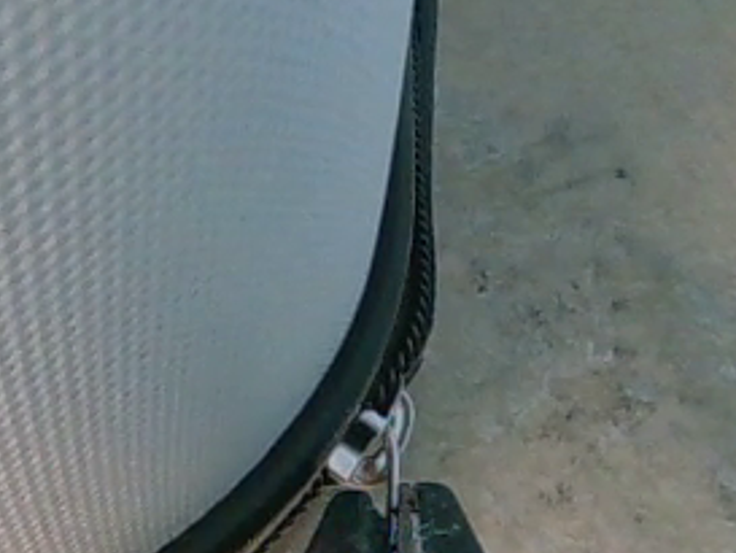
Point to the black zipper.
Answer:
[411, 192]

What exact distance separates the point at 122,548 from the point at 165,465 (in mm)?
10

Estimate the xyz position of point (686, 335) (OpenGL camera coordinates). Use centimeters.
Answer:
(7.1, -1.3, -23.7)

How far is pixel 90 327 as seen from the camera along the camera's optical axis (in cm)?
7.5

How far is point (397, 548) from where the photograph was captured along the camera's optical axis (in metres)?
0.083

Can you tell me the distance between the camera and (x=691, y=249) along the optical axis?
0.248 metres

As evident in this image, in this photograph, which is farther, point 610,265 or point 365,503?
point 610,265

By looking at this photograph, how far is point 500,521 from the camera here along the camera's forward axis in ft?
0.703

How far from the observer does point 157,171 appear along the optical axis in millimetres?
70

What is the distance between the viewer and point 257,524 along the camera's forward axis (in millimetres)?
101

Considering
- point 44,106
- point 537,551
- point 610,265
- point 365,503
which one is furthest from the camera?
point 610,265

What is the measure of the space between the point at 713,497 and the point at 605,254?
5.9 cm

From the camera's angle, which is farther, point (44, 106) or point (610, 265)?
point (610, 265)

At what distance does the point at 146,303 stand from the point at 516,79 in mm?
209

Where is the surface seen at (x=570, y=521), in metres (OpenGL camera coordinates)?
(0.040, -0.048, -0.215)

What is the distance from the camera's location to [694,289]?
0.243 m

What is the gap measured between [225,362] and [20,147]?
0.031 m

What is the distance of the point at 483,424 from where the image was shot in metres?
0.224
